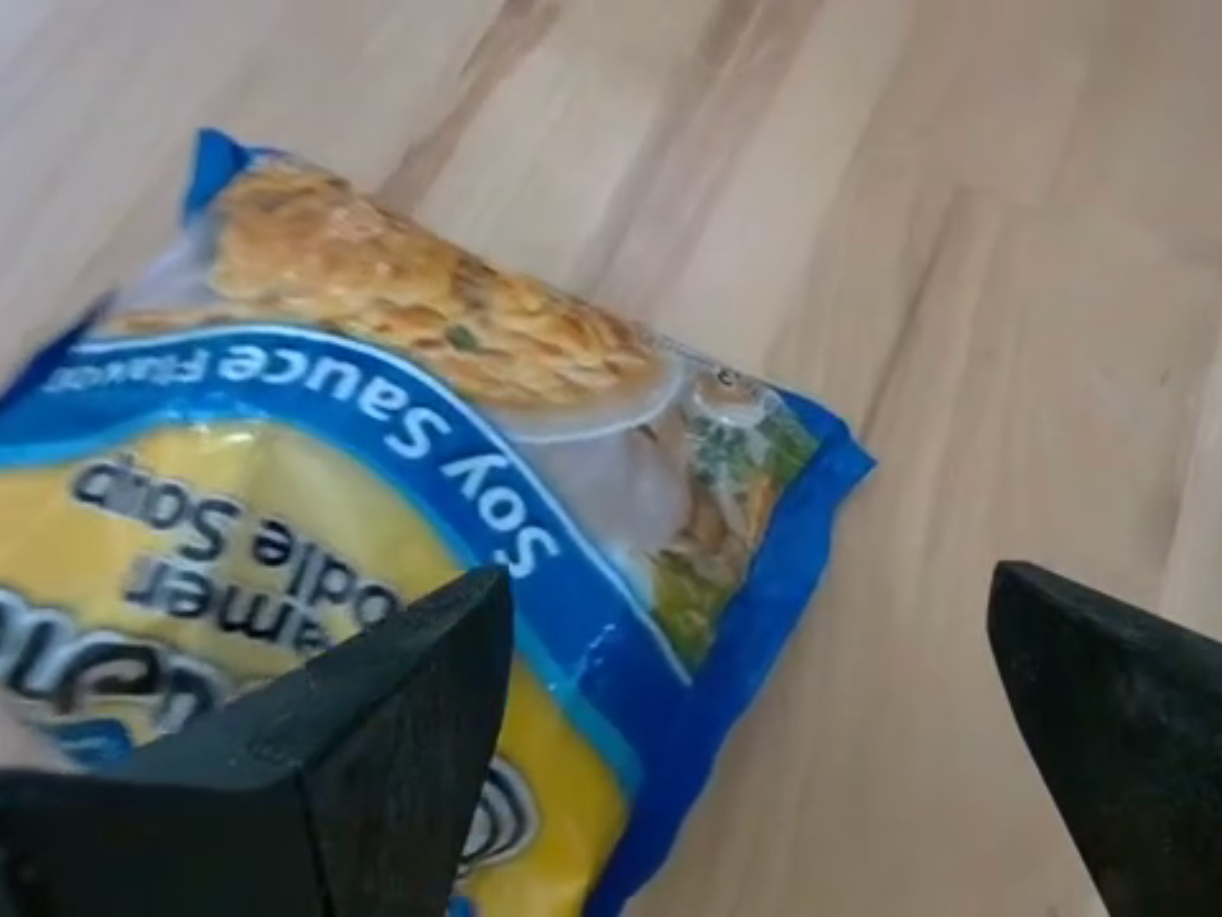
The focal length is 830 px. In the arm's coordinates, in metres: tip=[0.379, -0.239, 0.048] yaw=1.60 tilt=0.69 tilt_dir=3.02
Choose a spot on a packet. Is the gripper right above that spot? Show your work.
Packet: at (334, 419)
Going straight down, the gripper lands at: (723, 635)
Offset right in the picture ≈ -0.058 m
Offset up in the picture ≈ 0.026 m
Picture right, in the arm's axes = (cos(yaw), sin(yaw)) = (cos(1.60), sin(1.60)) = (-0.029, 1.000)
Picture up, in the arm's axes = (-sin(yaw), cos(yaw)) = (-1.000, -0.029)
Move = offset right * picture right + offset up * picture up = -0.058 * (-0.029, 1.000) + 0.026 * (-1.000, -0.029) = (-0.024, -0.059) m
New position = tip + move = (0.379, -0.239) + (-0.024, -0.059) = (0.355, -0.298) m
Distance to move = sqrt((-0.024)^2 + (-0.059)^2) = 0.064 m
Lined up (within 0.02 m)? 0.064 >= 0.02, so no
